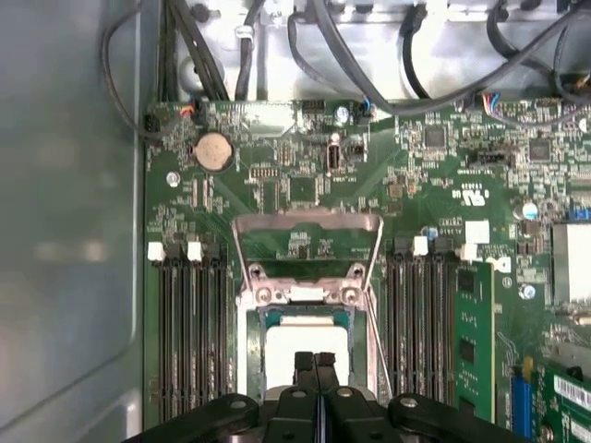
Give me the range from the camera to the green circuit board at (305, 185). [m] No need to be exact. 0.20 m
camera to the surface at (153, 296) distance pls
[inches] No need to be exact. 8 in
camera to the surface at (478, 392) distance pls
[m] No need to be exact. 0.17 m
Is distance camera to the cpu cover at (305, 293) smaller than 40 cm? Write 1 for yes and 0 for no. 1
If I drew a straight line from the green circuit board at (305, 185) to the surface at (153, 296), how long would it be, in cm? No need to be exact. 10 cm
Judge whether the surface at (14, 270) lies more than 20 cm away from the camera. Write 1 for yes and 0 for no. 0
